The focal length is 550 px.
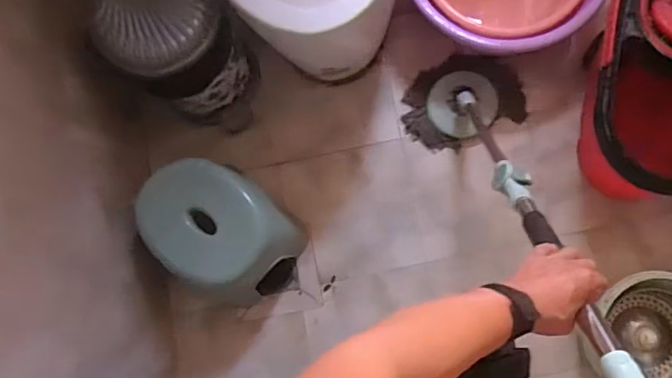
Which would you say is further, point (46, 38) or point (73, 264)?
point (46, 38)

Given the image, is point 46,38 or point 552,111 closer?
point 46,38

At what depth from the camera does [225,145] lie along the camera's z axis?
4.230ft

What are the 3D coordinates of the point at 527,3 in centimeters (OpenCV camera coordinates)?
(43.5, -41.3, 123.4)

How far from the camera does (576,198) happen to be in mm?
1191

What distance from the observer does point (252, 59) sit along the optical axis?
1.361m

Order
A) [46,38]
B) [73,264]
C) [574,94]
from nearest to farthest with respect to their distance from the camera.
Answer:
[73,264], [46,38], [574,94]

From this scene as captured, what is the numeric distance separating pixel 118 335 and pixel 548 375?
86.8 centimetres

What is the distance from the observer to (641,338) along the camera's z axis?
964mm

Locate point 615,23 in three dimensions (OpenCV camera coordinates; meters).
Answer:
(0.519, -0.305, 0.990)

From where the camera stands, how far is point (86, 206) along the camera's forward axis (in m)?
0.969

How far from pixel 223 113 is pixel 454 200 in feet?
1.793

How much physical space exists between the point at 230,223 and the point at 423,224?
16.64 inches

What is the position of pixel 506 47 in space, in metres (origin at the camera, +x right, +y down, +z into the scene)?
(0.368, -0.299, 1.163)

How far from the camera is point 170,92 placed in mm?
1166

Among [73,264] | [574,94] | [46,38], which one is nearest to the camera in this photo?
[73,264]

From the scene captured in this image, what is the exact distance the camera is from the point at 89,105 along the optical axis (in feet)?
3.758

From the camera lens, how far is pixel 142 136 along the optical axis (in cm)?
127.7

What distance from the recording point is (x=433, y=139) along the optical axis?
125.1 centimetres

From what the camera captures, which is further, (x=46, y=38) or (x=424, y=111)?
(x=424, y=111)

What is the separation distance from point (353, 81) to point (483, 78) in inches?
11.76

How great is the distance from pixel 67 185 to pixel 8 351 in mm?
270

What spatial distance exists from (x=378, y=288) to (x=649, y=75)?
0.710 m
